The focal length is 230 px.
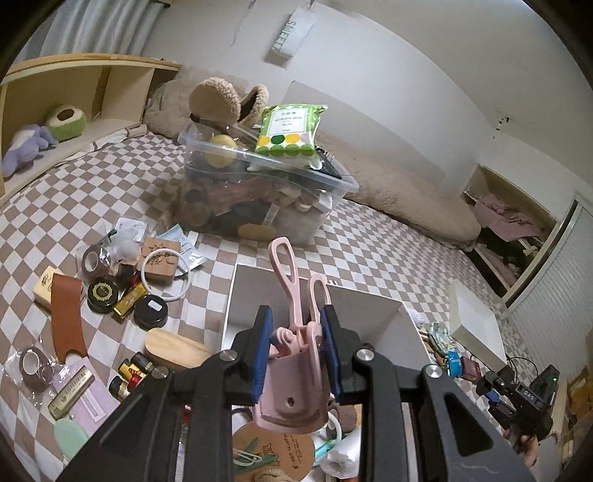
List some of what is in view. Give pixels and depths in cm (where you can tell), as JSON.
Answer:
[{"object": "green pack", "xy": [289, 130], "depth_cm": 36.9}, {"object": "pink holder", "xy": [289, 404], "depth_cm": 9.0}, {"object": "brown strip", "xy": [67, 315]}, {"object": "full clear bin", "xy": [259, 208]}, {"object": "cork tag", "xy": [293, 450], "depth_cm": 17.9}, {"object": "open white box", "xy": [252, 293], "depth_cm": 28.2}]

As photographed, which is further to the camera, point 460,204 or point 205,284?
point 460,204

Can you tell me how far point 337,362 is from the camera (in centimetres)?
7.7

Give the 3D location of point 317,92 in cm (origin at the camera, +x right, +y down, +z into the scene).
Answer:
(12.2, -84.3, 96.3)

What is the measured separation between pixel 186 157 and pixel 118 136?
19.44 inches

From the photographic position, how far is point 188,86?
674 mm

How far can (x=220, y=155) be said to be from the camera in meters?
0.35

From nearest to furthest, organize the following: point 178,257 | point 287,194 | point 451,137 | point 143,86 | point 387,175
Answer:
point 178,257
point 287,194
point 143,86
point 387,175
point 451,137

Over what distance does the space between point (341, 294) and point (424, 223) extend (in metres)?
0.98

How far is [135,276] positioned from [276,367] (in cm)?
29.3

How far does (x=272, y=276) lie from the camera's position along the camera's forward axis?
27.2cm

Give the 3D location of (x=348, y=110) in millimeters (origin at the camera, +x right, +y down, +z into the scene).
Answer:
(295, -778, 1030)

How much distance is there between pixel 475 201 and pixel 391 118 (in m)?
0.86

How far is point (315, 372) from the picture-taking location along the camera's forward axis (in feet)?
0.31

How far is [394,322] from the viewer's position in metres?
0.33

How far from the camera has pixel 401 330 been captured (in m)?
0.31

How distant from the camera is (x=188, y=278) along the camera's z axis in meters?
0.33

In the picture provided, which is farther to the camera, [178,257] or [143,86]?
[143,86]
